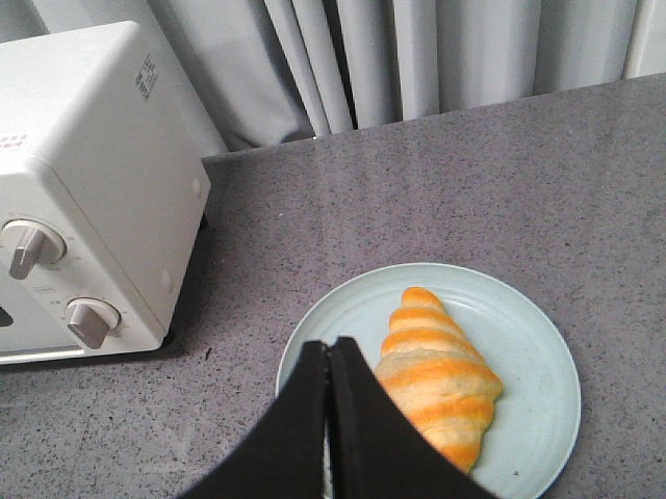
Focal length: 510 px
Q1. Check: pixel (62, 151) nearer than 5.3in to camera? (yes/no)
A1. No.

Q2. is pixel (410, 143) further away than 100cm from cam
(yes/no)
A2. No.

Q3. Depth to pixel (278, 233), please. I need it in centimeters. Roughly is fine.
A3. 52cm.

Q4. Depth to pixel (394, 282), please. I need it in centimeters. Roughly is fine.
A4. 42cm.

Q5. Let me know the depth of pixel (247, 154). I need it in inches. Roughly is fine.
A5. 25in.

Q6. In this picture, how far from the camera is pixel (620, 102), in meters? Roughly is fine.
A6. 0.57m.

